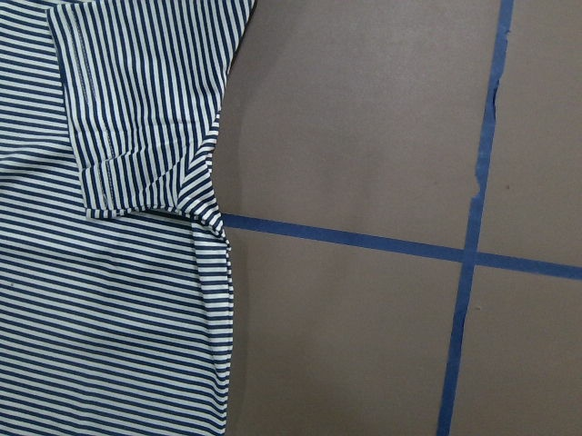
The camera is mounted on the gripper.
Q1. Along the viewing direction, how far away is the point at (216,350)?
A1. 30.3 cm.

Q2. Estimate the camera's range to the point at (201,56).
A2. 31.2 cm.

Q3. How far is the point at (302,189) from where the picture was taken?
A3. 32.1 cm.

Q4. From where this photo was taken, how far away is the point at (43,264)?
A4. 31.4 cm.

